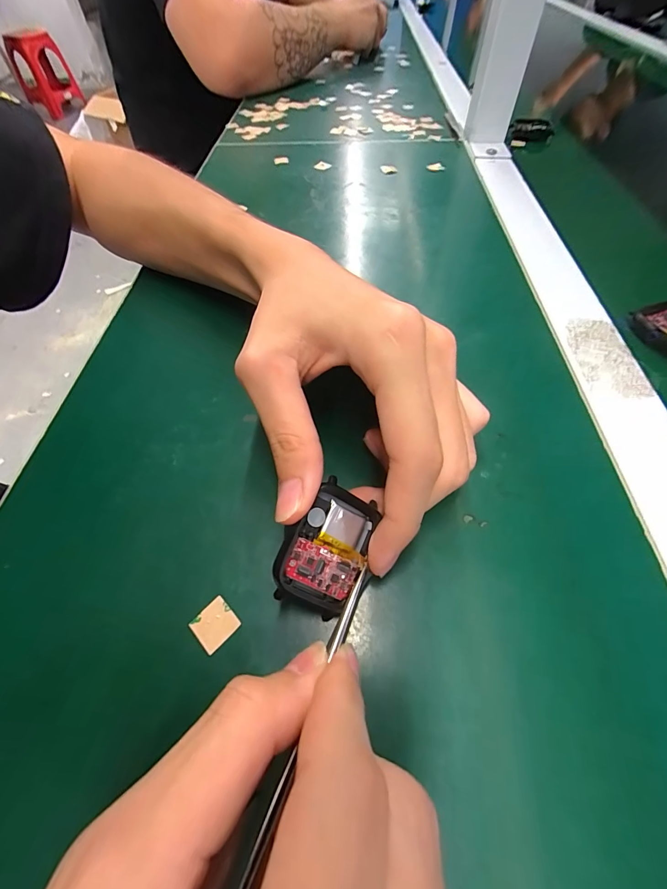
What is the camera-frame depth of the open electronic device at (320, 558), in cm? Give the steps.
Edges: (334, 476), (280, 600)
True size parallel to the image plane ≈ 5.3 cm
Size in pixels = √((334 − 280)² + (600 − 476)²) = 135 px
Focal length ≈ 360 px
Depth = focal length × true size ÷ size in pixels = 360 × 5.3 ÷ 135 = 14.1 cm
